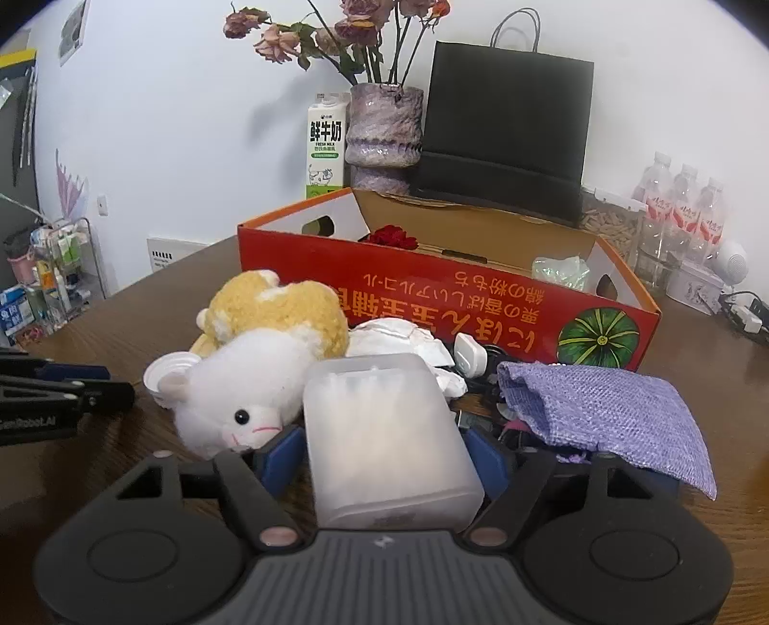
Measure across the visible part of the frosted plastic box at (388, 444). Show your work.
Physical span ≈ 5.8 cm
Edge pixels: (308, 453), (462, 437)
Span in the image = √((462 − 308)² + (453 − 437)²) = 155 px
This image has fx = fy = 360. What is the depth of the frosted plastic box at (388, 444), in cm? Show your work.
Depth = focal length × physical span / span in the image = 360 × 5.8 / 155 = 13.5 cm
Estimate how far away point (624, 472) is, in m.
0.073
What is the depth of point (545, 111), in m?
0.399
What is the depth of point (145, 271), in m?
1.121
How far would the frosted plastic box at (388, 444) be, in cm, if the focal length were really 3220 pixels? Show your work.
Depth = focal length × physical span / span in the image = 3220 × 5.8 / 155 = 120.5 cm
